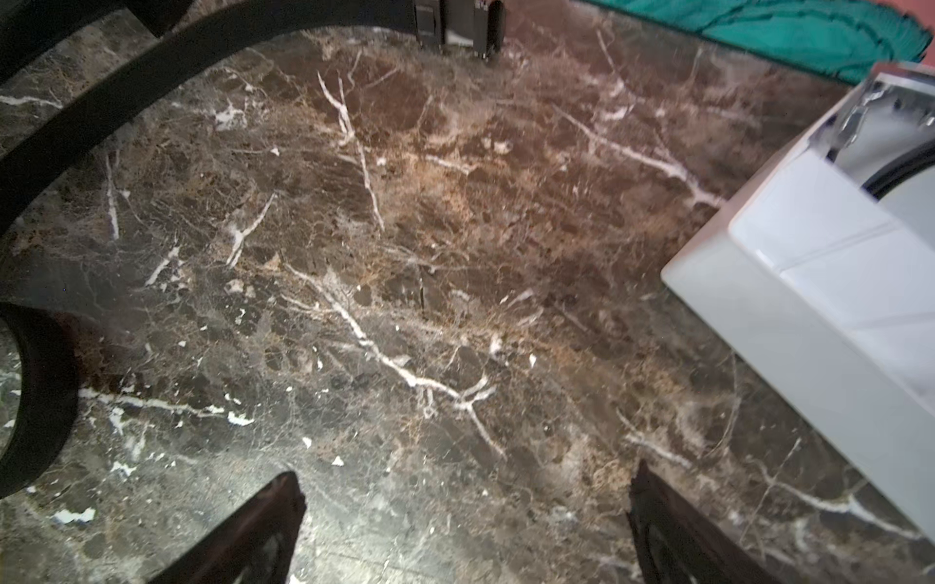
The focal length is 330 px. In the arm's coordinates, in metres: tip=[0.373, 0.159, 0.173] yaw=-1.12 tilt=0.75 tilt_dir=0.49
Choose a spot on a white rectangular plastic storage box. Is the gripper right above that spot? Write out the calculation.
White rectangular plastic storage box: pixel (789, 322)
Spot straight below the gripper: (472, 434)
Error right in the picture ≈ 0.192 m
Error up in the picture ≈ 0.066 m
Picture right, in the arm's axes = (cos(yaw), sin(yaw)) = (cos(-1.12), sin(-1.12)) = (0.436, -0.900)
Picture up, in the arm's axes = (-sin(yaw), cos(yaw)) = (0.900, 0.436)
Move = error right · picture right + error up · picture up = 0.192 · (0.436, -0.900) + 0.066 · (0.900, 0.436) = (0.143, -0.144) m
New position = tip + move = (0.373, 0.159) + (0.143, -0.144) = (0.516, 0.015) m
Distance to move = √(0.143² + (-0.144)²) = 0.203 m
Lined up (within 0.02 m)? 0.203 ≥ 0.02, so no
